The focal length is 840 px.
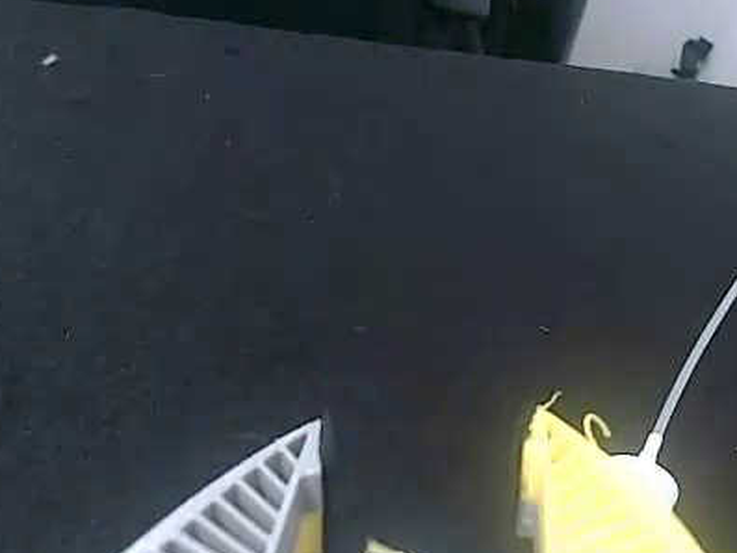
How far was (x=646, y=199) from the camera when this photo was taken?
16.02 inches

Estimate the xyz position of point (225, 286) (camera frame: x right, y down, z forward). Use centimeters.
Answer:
(-5.5, 0.4, 33.0)

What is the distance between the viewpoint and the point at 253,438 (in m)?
0.277

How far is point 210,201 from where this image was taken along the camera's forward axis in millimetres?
373

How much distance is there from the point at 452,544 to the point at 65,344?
0.494 feet

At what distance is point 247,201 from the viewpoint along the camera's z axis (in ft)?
1.231

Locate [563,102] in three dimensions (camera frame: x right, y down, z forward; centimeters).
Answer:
(11.0, -9.8, 47.5)

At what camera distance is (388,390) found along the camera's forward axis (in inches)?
11.62

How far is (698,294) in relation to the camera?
0.353 meters

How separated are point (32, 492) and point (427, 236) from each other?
187 millimetres

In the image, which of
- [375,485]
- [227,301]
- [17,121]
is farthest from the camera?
[17,121]

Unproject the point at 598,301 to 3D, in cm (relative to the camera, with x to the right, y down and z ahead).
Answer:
(9.5, 1.0, 34.4)

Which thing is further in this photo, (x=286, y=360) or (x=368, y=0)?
(x=368, y=0)

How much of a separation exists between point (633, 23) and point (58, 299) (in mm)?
1843

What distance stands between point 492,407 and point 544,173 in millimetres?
164

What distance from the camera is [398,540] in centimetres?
24.7

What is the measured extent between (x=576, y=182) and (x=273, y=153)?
14.8cm

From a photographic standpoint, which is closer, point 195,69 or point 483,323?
point 483,323

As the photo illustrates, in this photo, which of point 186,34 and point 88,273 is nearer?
point 88,273

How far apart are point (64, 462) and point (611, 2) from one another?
1874 mm

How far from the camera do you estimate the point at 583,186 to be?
0.411 metres

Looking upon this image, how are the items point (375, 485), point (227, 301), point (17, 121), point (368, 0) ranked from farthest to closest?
point (368, 0), point (17, 121), point (227, 301), point (375, 485)

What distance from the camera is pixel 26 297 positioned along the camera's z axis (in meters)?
0.316
